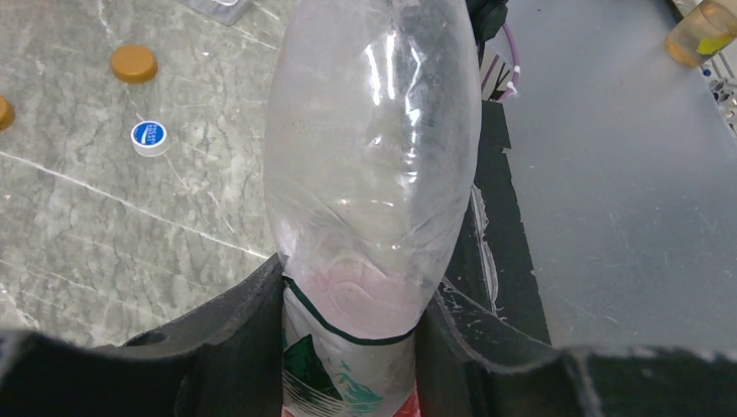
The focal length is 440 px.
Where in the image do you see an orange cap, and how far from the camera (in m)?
(134, 63), 0.421 m

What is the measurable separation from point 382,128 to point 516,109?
48.6cm

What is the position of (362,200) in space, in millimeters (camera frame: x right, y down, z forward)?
(-1, -2, 94)

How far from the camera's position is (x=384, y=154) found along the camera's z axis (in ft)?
0.298

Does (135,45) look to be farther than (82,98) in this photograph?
Yes

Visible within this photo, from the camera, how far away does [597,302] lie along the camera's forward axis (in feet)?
1.432

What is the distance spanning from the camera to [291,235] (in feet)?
0.353

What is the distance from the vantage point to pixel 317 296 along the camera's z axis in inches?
4.11

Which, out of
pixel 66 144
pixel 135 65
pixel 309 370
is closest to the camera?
pixel 309 370

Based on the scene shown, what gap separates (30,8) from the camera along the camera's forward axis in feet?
1.420

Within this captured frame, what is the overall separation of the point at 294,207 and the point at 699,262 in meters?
0.564

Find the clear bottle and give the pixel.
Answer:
(371,138)

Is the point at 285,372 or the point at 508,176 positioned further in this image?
the point at 508,176

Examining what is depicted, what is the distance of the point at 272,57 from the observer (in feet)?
1.569

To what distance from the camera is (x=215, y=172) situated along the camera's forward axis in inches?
15.84

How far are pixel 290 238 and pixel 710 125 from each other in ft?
2.413

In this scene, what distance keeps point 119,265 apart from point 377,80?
13.21 inches

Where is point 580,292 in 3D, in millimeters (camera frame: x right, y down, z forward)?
(215, 86, 437)

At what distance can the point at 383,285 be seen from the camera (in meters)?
0.097
